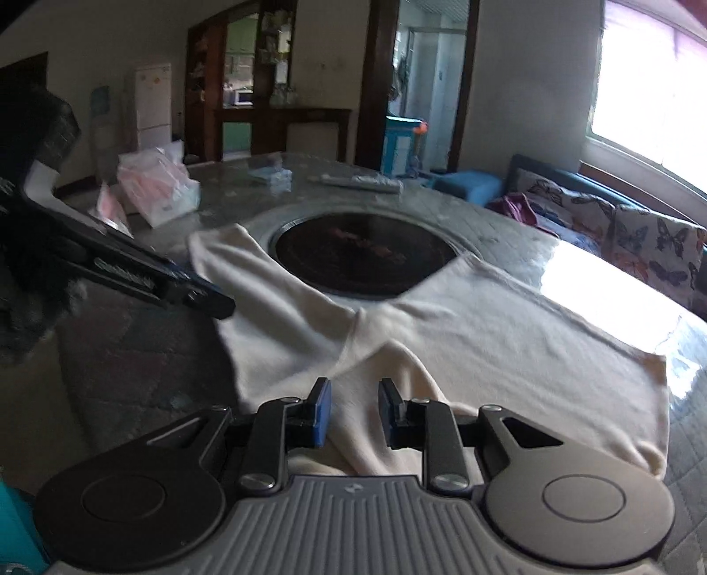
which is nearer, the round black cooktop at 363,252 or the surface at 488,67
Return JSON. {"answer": "round black cooktop at 363,252"}
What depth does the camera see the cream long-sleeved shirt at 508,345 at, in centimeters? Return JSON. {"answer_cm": 25.6}
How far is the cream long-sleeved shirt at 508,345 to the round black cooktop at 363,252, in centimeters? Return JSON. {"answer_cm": 20.4}
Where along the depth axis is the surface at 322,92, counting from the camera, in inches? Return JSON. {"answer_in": 91.9}
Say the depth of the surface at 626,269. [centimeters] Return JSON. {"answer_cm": 126.4}
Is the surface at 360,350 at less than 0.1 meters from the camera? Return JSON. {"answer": false}
